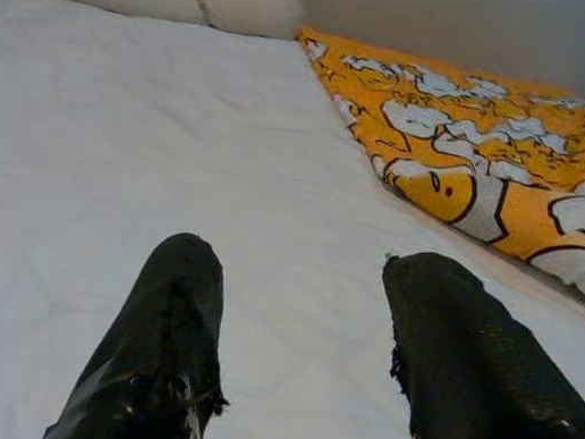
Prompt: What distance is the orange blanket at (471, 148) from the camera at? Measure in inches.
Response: 30.0

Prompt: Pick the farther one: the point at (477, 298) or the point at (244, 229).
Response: point at (244, 229)

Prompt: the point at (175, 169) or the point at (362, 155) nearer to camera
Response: point at (175, 169)

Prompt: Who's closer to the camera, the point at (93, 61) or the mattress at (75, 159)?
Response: mattress at (75, 159)

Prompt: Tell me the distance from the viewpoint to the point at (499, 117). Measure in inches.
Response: 37.6

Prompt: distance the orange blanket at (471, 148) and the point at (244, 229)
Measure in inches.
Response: 18.2

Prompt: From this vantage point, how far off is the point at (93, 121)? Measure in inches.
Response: 23.0

